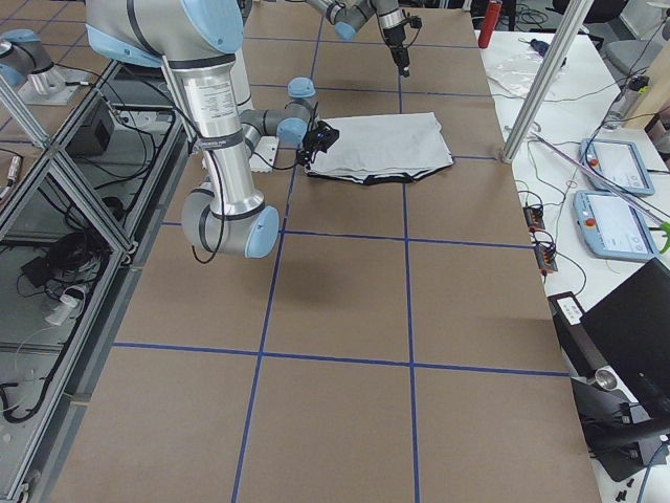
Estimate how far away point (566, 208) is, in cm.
145.6
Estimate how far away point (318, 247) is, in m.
1.222
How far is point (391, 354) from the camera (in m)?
1.025
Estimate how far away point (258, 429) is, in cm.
91.8
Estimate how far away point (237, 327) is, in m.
1.066
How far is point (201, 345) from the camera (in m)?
1.036
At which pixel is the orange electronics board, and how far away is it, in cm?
(534, 219), 138.1 cm
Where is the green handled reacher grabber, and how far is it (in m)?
(580, 167), 1.539 m
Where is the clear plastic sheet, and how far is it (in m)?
(517, 71), 1.970 m
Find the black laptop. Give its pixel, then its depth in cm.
(630, 325), 86.7 cm
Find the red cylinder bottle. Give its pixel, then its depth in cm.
(491, 17), 197.7 cm
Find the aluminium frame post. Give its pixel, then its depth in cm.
(575, 19), 101.5 cm
